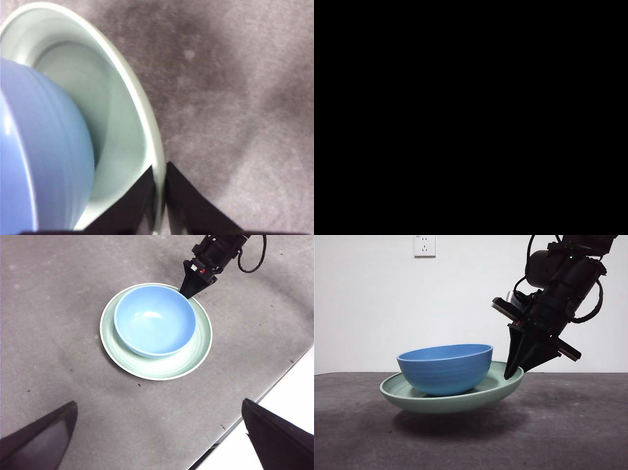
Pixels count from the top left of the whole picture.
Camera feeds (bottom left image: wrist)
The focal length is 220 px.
how far till the fingertips are even with the bowl located at column 154, row 320
=> Roughly 13.8 inches.
I need the approach-axis distance from the fingertips to the plate located at column 196, row 350.
=> Roughly 12.2 inches.
Test item: indicate whether the plate located at column 196, row 350 is located left or right of the gripper.
=> Right.
Does the direction the gripper faces take it within 2 inches of the bowl located at column 154, row 320?
=> Yes.
